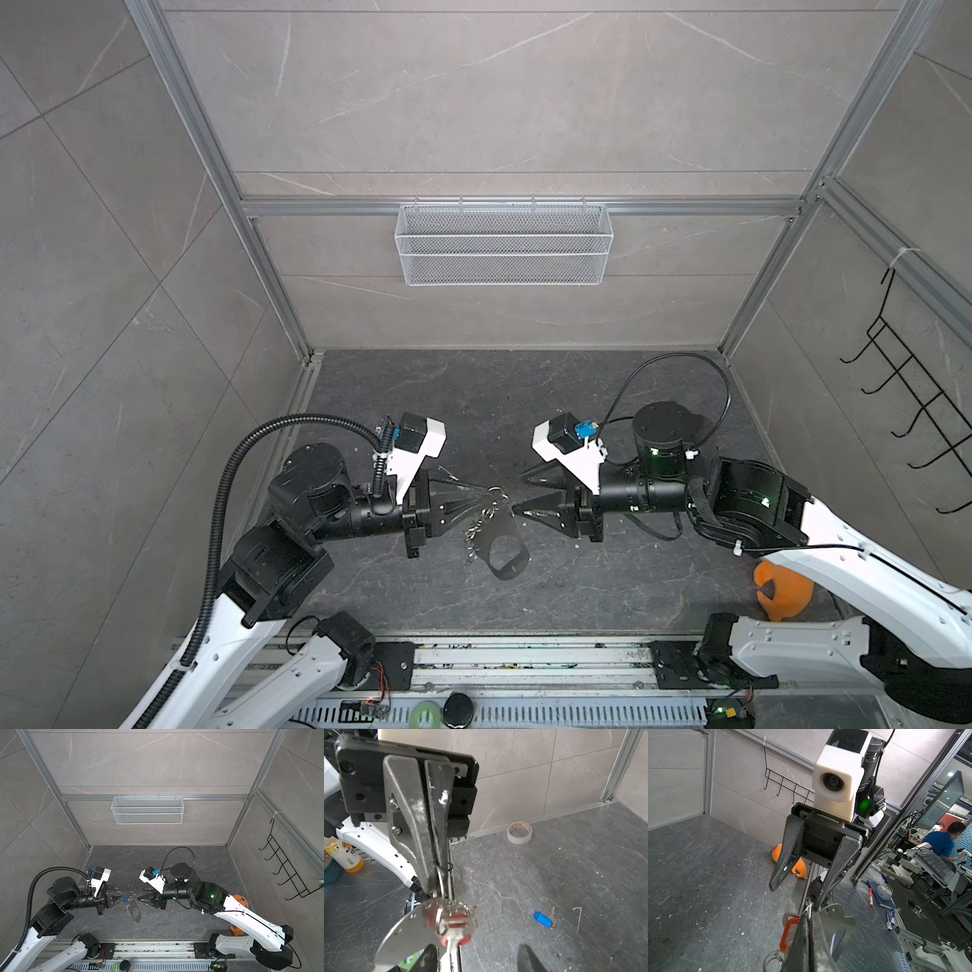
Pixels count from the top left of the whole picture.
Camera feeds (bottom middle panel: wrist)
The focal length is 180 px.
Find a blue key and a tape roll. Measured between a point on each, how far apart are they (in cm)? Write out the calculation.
Blue key: at (543, 919), depth ≈ 46.8 cm
Tape roll: at (519, 832), depth ≈ 69.1 cm
Difference across the image ≈ 23.2 cm
Depth difference = 69.1 − 46.8 = 22.3 cm
Distance = √(difference across the image² + depth difference²) = √(23.2² + 22.3²) = 32.2 cm
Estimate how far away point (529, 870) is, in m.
0.578
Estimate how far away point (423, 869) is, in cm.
9.7
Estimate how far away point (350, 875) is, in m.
0.668
